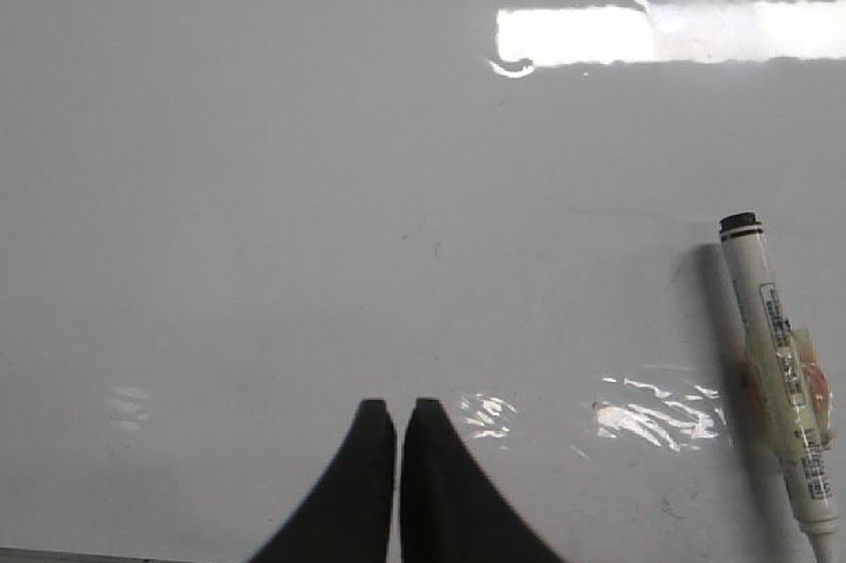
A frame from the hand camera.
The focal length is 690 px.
Robot self-check: advance 10cm in gripper direction; still short of the whiteboard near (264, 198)?
Answer:
Yes.
Q: lateral offset of the whiteboard from the end effector's fingertips. In centimeters, please. Number only. Count left as positive.
Answer:
5.6
